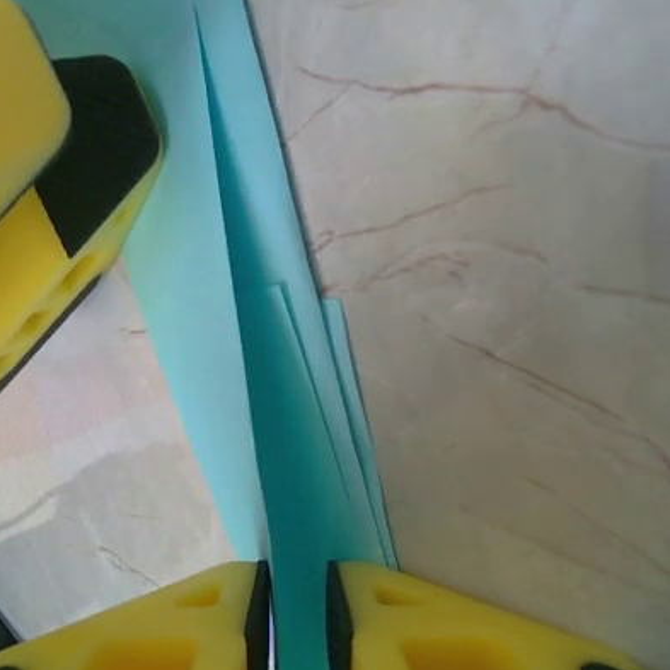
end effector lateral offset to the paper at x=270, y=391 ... 4 mm to the left.
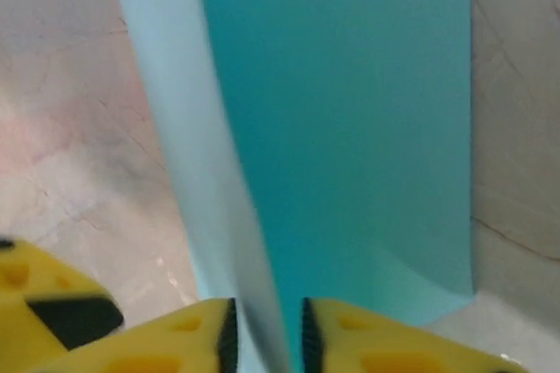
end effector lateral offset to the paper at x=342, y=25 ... 12 mm to the right.
